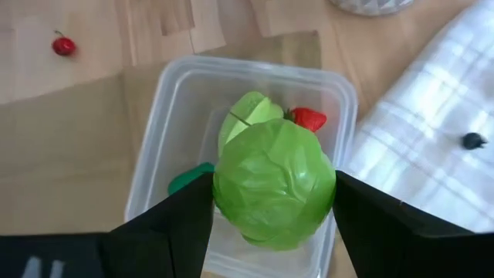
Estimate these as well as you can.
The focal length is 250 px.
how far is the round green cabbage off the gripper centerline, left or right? 3 millimeters left
